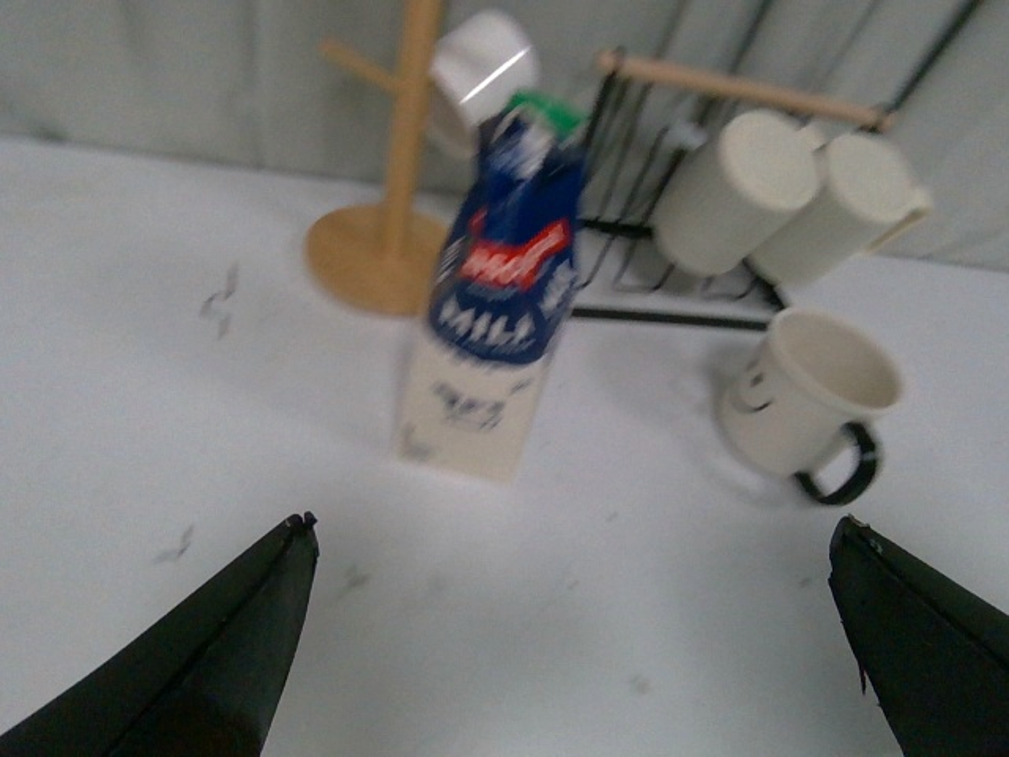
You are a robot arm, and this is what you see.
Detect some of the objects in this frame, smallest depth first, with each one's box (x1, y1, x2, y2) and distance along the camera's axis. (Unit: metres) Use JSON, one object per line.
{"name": "blue white milk carton", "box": [397, 95, 583, 481], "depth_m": 0.264}
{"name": "white mug", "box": [717, 308, 903, 505], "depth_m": 0.388}
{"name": "white mug", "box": [427, 9, 541, 159], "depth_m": 0.397}
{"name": "white mug", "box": [653, 109, 820, 276], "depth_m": 0.400}
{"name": "white mug", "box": [749, 132, 932, 284], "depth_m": 0.427}
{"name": "wooden mug tree", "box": [306, 0, 446, 315], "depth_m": 0.475}
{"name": "black wire rack", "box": [572, 69, 787, 331], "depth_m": 0.481}

